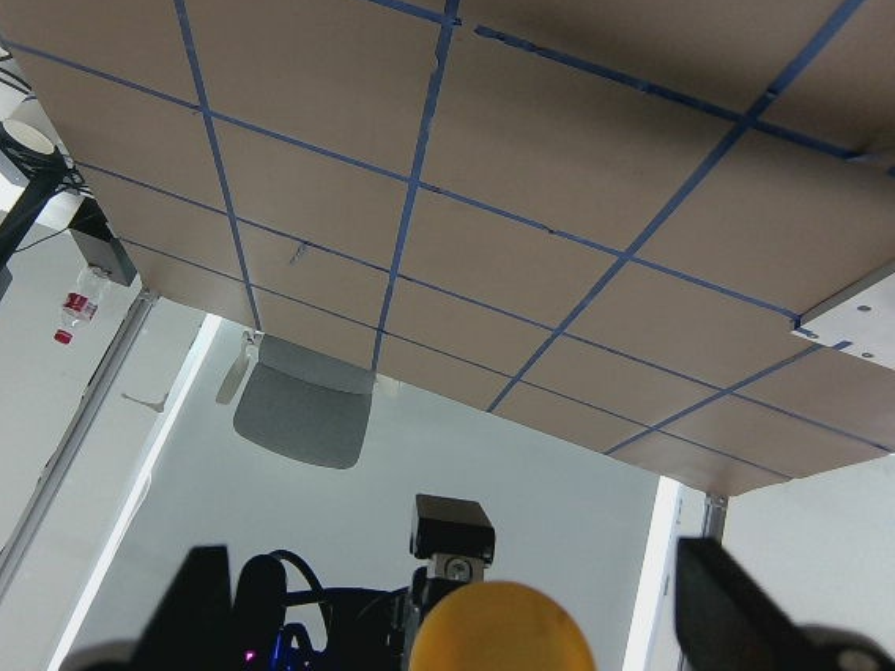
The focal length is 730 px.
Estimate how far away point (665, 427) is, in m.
1.199
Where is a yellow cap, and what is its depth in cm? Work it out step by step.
Pixel: (490, 624)
Endpoints: (423, 626), (577, 626)
Apparent size = 577 - 423 = 154 px
Physical size ≈ 4.0 cm
Distance from the camera = focal length · physical size / apparent size = 730 · 4.0 / 154 = 19.0 cm
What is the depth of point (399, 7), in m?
0.569
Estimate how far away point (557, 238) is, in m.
0.792
